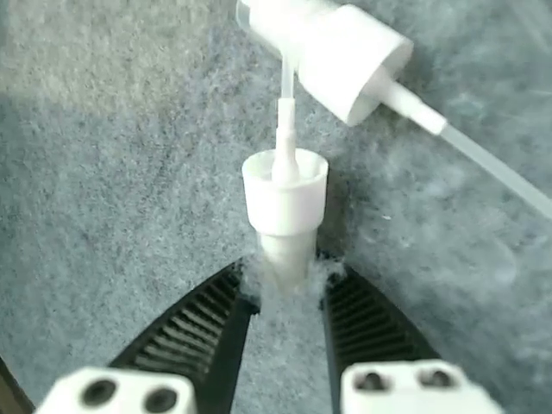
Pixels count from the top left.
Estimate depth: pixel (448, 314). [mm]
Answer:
Approximately 120 mm.
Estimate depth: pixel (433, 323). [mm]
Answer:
Approximately 124 mm.
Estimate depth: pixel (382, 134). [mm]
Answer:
Approximately 115 mm.
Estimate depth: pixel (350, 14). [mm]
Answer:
Approximately 94 mm.
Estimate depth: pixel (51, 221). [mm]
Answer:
Approximately 239 mm.
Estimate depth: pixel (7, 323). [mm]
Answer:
Approximately 346 mm.
